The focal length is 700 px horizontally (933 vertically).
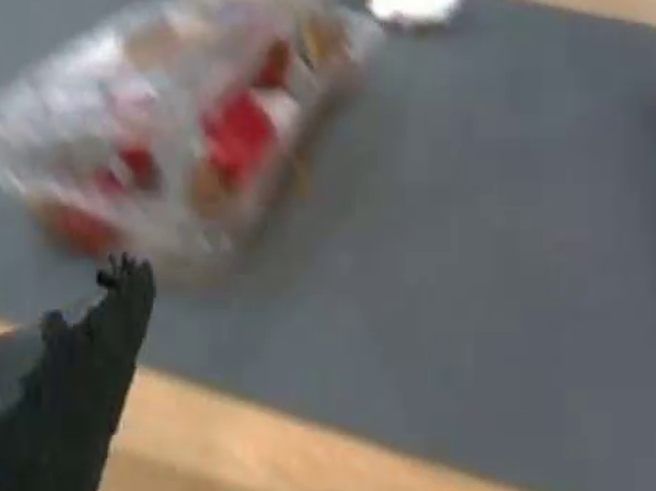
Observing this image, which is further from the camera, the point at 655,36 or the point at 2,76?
the point at 655,36

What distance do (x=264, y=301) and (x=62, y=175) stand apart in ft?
0.272

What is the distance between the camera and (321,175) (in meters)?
0.333

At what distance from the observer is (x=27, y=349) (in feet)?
0.298

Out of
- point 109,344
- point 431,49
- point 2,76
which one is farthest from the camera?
point 431,49

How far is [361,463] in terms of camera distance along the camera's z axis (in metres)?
0.218

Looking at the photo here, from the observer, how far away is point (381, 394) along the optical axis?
0.237 m

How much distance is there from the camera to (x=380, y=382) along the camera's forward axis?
24.1cm

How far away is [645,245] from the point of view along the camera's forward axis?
1.020 feet

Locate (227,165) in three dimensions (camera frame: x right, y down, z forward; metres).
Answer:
(-0.040, -0.024, 0.287)

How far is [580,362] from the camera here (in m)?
0.254

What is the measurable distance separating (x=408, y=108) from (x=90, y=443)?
0.313 metres

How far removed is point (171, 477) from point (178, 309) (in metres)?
0.058

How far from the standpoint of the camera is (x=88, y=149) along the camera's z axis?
0.271m

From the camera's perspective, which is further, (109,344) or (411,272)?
(411,272)

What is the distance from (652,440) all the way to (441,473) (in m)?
0.077

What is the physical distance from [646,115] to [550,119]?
6.8cm

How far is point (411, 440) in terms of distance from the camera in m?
0.223

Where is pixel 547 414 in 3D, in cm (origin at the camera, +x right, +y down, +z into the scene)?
(7.7, 4.4, 23.5)

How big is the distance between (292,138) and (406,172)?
0.185 ft

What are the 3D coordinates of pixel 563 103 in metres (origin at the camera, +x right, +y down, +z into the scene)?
(0.143, -0.064, 0.413)

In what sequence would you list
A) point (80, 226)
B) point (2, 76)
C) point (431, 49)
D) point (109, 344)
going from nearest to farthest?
point (109, 344), point (80, 226), point (2, 76), point (431, 49)

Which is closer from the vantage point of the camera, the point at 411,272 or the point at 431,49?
the point at 411,272
